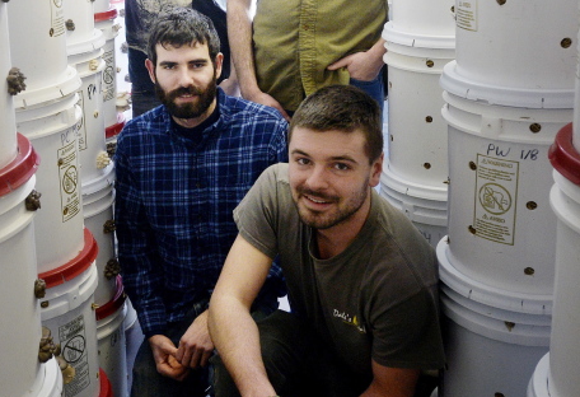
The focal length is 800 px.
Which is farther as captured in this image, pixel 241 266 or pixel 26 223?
pixel 241 266

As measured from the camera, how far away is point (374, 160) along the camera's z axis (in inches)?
74.8

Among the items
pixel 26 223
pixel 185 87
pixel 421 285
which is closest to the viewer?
pixel 26 223

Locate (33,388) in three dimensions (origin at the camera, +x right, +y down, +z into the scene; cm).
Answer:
(-52, 38, 164)

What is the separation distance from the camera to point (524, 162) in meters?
1.73

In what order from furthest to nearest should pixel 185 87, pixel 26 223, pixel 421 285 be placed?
pixel 185 87, pixel 421 285, pixel 26 223

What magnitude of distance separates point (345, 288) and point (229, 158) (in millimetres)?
614

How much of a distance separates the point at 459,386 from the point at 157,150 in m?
1.06

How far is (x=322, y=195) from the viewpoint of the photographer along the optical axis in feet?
6.01

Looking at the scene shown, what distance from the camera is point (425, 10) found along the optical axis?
2329 millimetres

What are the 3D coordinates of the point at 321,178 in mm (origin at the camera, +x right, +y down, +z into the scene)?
(68, -47, 1818)

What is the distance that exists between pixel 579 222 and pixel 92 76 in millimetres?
1610

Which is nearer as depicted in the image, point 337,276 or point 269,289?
point 337,276

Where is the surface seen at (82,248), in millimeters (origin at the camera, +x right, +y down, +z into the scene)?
(-556, 133, 2133)

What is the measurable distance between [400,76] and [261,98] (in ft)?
1.97

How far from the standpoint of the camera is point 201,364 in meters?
2.28

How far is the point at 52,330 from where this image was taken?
203 centimetres

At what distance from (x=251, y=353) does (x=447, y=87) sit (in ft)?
2.50

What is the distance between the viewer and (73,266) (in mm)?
2051

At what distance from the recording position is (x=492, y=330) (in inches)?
74.1

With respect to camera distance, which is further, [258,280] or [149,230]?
[149,230]

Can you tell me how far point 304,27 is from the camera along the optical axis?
9.01ft

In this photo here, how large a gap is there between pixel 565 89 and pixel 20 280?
3.78ft
